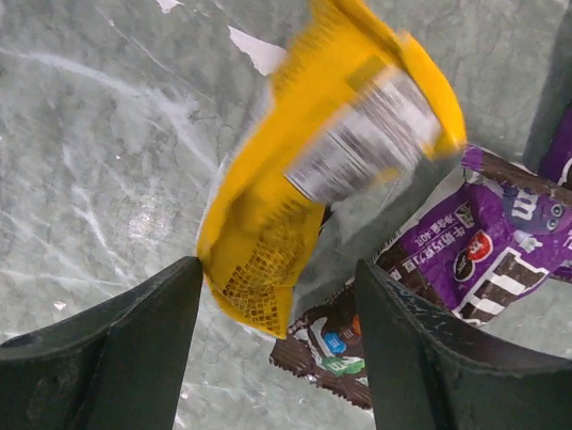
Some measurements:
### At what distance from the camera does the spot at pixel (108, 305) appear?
100 mm

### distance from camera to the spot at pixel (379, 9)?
139 mm

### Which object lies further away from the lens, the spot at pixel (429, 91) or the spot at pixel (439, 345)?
The spot at pixel (429, 91)

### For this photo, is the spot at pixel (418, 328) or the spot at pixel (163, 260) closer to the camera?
The spot at pixel (418, 328)

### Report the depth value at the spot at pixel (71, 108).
154 mm

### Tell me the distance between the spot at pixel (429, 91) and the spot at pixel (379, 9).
58 mm

